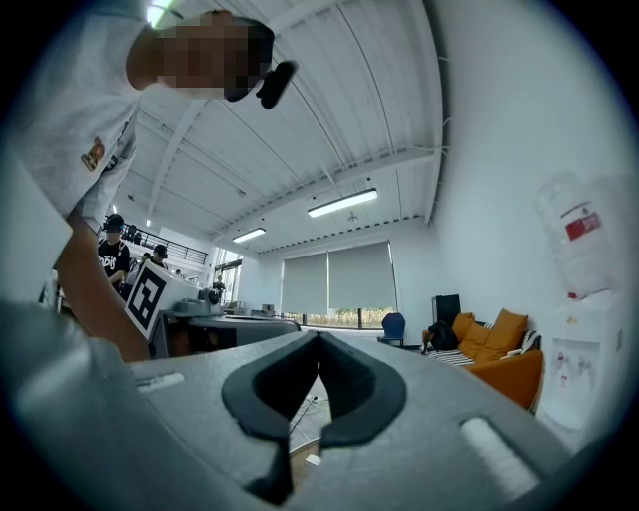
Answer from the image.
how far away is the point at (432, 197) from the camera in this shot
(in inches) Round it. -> 94 in
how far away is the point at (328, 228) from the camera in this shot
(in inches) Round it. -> 156 in
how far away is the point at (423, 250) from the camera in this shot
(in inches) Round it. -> 128 in
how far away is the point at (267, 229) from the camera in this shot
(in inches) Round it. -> 151 in
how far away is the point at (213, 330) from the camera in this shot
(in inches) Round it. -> 4 in
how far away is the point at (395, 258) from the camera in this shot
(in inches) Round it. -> 139 in
